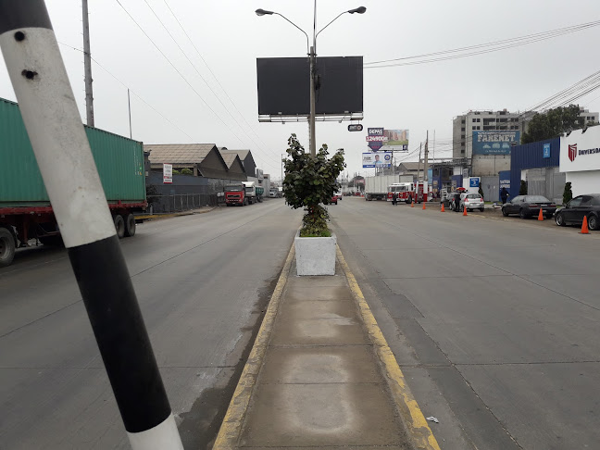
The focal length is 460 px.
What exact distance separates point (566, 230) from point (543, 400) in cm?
1875

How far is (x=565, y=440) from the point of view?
3.40 m

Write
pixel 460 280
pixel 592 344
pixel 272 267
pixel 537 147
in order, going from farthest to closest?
1. pixel 537 147
2. pixel 272 267
3. pixel 460 280
4. pixel 592 344

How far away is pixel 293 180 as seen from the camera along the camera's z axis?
31.8 feet

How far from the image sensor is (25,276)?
10461 mm

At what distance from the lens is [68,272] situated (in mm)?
10859

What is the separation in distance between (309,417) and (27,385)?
2944 mm

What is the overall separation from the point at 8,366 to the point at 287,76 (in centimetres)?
2508

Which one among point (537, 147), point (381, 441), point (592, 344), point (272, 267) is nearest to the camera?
point (381, 441)

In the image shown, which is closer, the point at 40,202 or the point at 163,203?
the point at 40,202

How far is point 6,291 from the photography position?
8883mm

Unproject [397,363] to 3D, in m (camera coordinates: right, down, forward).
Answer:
(1.03, 1.46, 4.81)

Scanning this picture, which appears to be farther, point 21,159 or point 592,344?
point 21,159

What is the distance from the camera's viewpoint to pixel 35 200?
41.9 feet

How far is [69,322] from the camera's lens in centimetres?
670

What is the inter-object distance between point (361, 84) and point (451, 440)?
26623mm

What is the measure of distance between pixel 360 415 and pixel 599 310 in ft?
17.2

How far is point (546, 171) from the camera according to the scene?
36.7 metres

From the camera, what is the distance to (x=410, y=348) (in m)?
5.41

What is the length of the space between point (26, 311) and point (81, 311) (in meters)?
0.89

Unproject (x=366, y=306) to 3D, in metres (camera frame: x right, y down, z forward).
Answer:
(1.01, 1.23, 6.96)

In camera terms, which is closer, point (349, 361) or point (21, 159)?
point (349, 361)

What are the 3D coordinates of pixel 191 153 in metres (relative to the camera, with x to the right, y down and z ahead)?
(-16.08, -10.61, 67.56)
